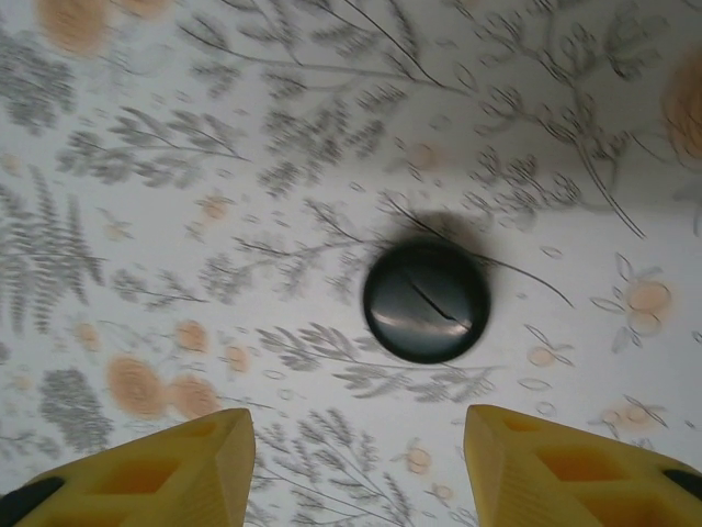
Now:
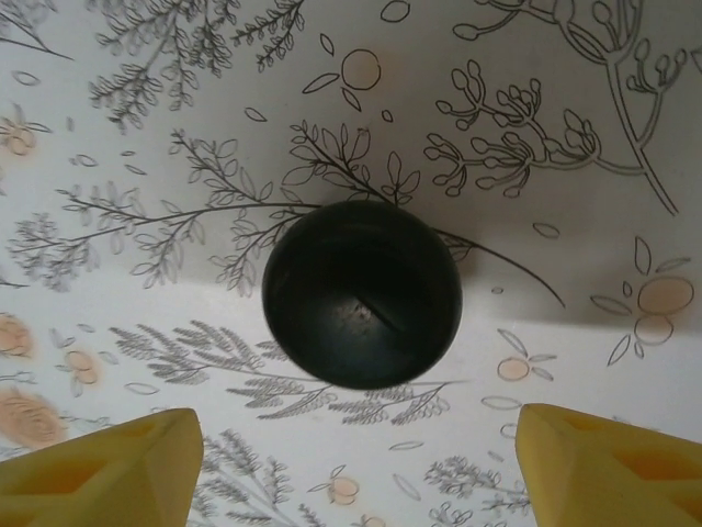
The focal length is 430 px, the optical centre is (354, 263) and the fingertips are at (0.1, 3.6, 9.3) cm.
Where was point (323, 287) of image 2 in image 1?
[398, 293]
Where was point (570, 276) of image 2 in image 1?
[574, 284]
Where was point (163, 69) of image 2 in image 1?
[302, 163]
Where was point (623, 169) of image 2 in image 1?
[600, 209]
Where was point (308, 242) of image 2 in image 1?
[389, 266]
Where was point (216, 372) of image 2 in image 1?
[325, 361]
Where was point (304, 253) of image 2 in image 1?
[386, 270]
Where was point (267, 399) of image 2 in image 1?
[360, 381]
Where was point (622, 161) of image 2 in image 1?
[598, 204]
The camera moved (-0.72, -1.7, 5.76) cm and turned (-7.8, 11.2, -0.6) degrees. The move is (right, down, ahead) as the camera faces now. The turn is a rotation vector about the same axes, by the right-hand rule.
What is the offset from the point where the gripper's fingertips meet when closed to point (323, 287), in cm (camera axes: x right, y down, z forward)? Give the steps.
In image 1: (398, 293)
Lens distortion: small
Without the rotation = (398, 293) rotated by (7.8, -11.2, 0.6) degrees = (314, 234)
Disparity in y = 234 − 287 = -53 px
Pixels from centre = 234 − 263 = -29 px
Depth = (focal length × move down − pixels from centre × move ahead) ÷ disparity = (430 × (-1.7) − (-29) × 5.76) ÷ (-53) = (-731 − (-167.04)) ÷ (-53) = -563.96 ÷ (-53) = 10.6 cm
Right of the camera = (x − centre x) × depth ÷ focal length = (323 − 354) × 10.6 ÷ 430 = -0.8 cm
Down from the camera = (y − centre y) × depth ÷ focal length = (287 − 263) × 10.6 ÷ 430 = 0.6 cm
From the fingertips = (right, down, depth) − fingertips = (-0.8, 0.6, 10.6) − (0.1, 3.6, 9.3) = (-0.9, -3.0, 1.3) cm
Between the fingers? no
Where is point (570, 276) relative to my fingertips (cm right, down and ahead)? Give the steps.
In image 1: (574, 284)
Lens distortion: small
Without the rotation = (574, 284) rotated by (7.8, -11.2, 0.6) degrees = (477, 228)
Disparity in x = 477 − 570 = -93 px
Pixels from centre = 477 − 354 = 123 px
Depth = (focal length × move right − pixels from centre × move ahead) ÷ disparity = (430 × (-0.72) − 123 × 5.76) ÷ (-93) = (-309.6 − 708.48) ÷ (-93) = -1018.08 ÷ (-93) = 10.9 cm
Right of the camera = (x − centre x) × depth ÷ focal length = (570 − 354) × 10.9 ÷ 430 = 5.5 cm
Down from the camera = (y − centre y) × depth ÷ focal length = (276 − 263) × 10.9 ÷ 430 = 0.3 cm
From the fingertips = (right, down, depth) − fingertips = (5.5, 0.3, 10.9) − (0.1, 3.6, 9.3) = (5.4, -3.3, 1.6) cm
Between the fingers? no
